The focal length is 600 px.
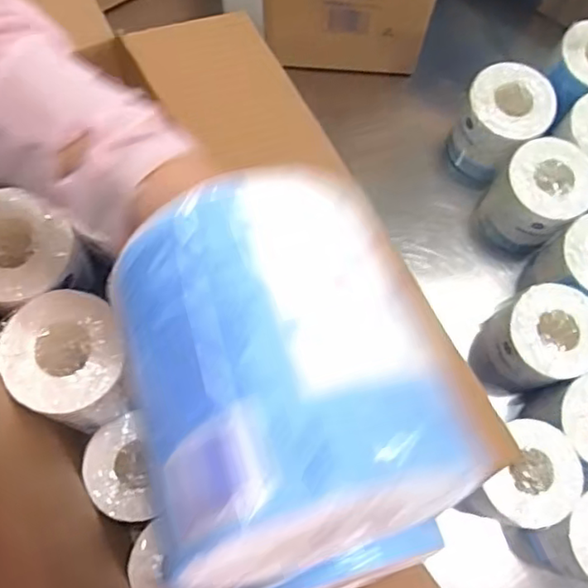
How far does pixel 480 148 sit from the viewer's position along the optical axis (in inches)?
29.16

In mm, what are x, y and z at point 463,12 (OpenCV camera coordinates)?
(260, -432, 927)

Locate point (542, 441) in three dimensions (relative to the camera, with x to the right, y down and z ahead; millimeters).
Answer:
(241, 144, 583)

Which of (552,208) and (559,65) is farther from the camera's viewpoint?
(559,65)

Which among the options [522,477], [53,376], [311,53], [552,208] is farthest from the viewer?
[311,53]

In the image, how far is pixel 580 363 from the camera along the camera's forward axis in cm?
60.7

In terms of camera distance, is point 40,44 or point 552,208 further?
point 552,208

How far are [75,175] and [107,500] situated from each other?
373mm

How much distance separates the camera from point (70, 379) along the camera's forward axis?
1.548 feet

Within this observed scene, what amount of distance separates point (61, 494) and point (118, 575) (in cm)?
8.7

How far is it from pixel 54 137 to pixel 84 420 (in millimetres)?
360

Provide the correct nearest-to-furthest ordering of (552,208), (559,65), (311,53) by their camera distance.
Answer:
(552,208) < (559,65) < (311,53)

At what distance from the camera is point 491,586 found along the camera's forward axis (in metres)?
0.675

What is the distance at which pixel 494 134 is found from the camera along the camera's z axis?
2.268 ft

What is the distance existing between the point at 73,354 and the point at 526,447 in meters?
0.425

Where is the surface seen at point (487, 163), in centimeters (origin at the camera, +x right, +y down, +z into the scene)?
(24.4, -16.5, 76.2)

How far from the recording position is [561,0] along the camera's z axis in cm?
82.3

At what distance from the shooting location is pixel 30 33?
0.909 feet

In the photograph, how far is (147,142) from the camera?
0.877 ft

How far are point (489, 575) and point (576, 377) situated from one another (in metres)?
0.257

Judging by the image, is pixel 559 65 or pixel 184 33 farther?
pixel 559 65

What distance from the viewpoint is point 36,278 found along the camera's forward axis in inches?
19.51

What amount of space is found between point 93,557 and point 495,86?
641 mm
